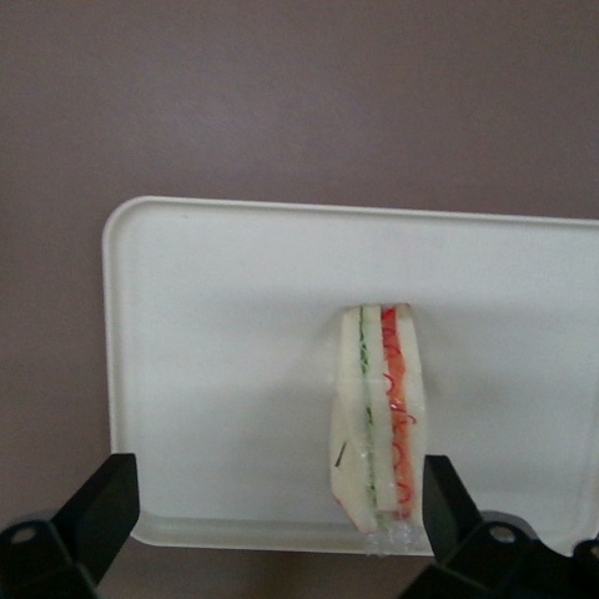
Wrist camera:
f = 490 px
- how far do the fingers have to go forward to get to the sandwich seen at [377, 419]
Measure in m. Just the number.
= 0.134
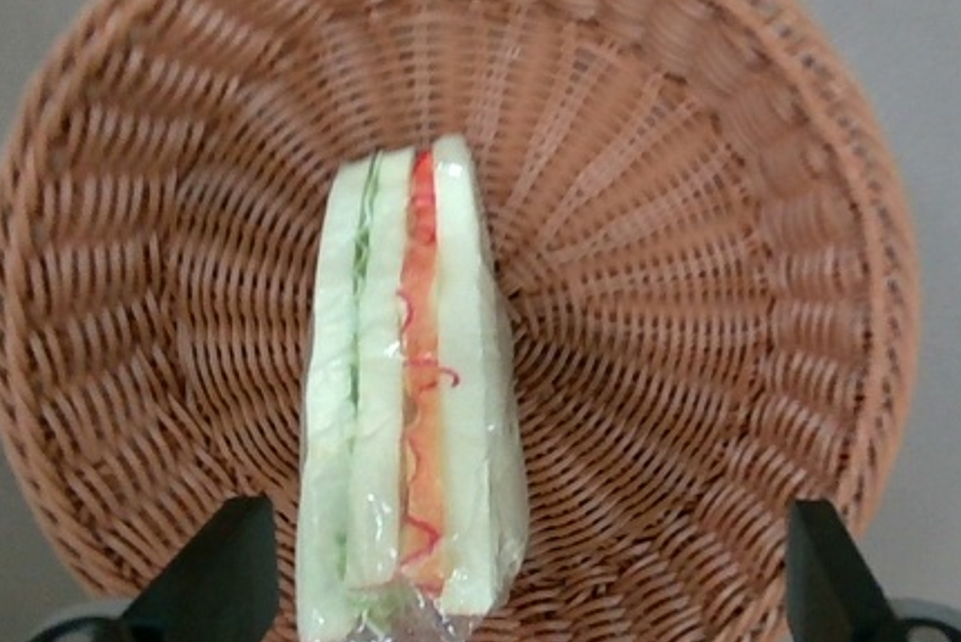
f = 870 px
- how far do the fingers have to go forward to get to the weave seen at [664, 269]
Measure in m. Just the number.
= 0.149
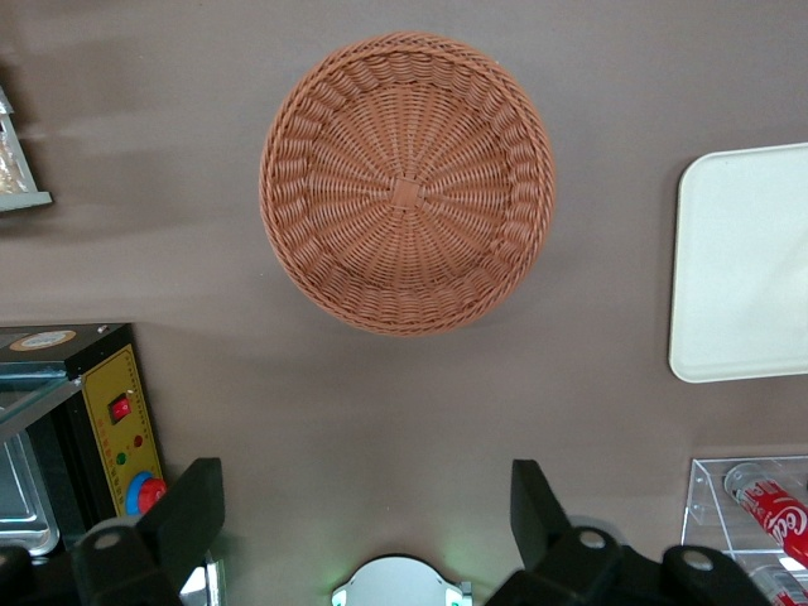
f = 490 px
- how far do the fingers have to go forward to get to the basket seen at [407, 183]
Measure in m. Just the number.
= 0.386
